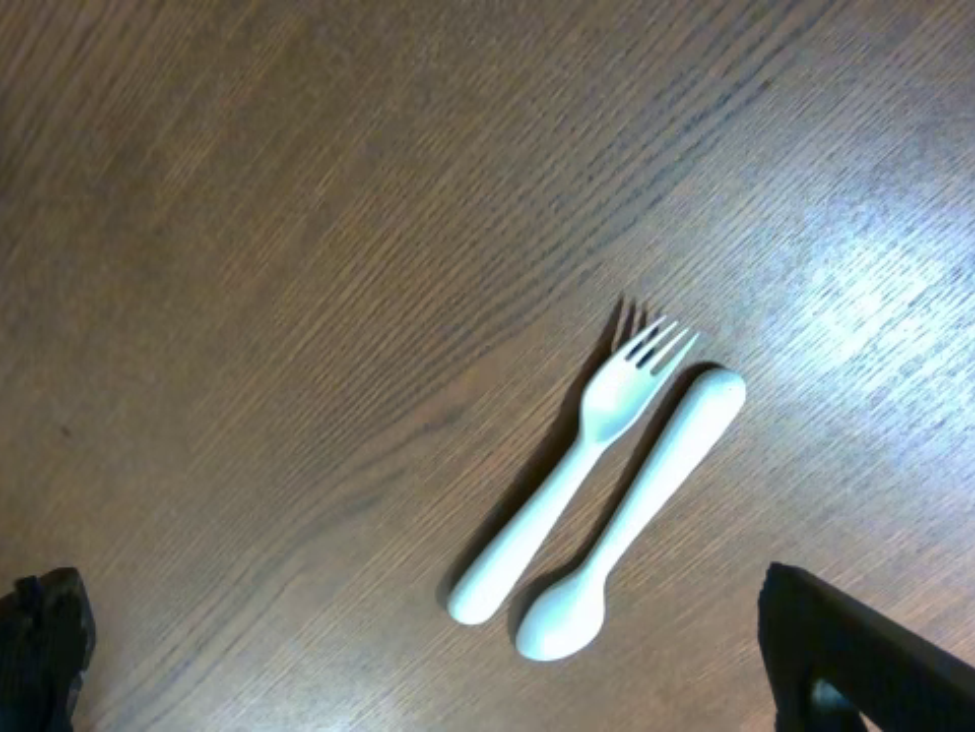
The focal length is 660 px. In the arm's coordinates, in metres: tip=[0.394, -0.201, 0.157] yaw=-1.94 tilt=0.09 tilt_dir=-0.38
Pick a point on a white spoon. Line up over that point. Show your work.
White spoon: at (565, 613)
Where the gripper would land: (410, 313)
Error right in the picture ≈ 0.068 m
Error up in the picture ≈ -0.135 m
Picture right, in the arm's axes = (cos(yaw), sin(yaw)) = (cos(-1.94), sin(-1.94)) = (-0.361, -0.933)
Picture up, in the arm's axes = (-sin(yaw), cos(yaw)) = (0.933, -0.361)
Move = error right * picture right + error up * picture up = 0.068 * (-0.361, -0.933) + (-0.135) * (0.933, -0.361) = (-0.151, -0.015) m
Goal = tip + move = (0.394, -0.201) + (-0.151, -0.015) = (0.243, -0.216) m
Length of the move = sqrt((-0.151)^2 + (-0.015)^2) = 0.152 m
Lined up before the move (within 0.02 m)? 0.152 >= 0.02, so no
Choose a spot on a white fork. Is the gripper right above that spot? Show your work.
White fork: at (620, 393)
Where the gripper would land: (410, 313)
Error right in the picture ≈ 0.082 m
Error up in the picture ≈ -0.031 m
Picture right, in the arm's axes = (cos(yaw), sin(yaw)) = (cos(-1.94), sin(-1.94)) = (-0.361, -0.933)
Picture up, in the arm's axes = (-sin(yaw), cos(yaw)) = (0.933, -0.361)
Move = error right * picture right + error up * picture up = 0.082 * (-0.361, -0.933) + (-0.031) * (0.933, -0.361) = (-0.059, -0.065) m
Goal = tip + move = (0.394, -0.201) + (-0.059, -0.065) = (0.335, -0.266) m
Length of the move = sqrt((-0.059)^2 + (-0.065)^2) = 0.088 m
Lined up (within 0.02 m)? 0.088 >= 0.02, so no
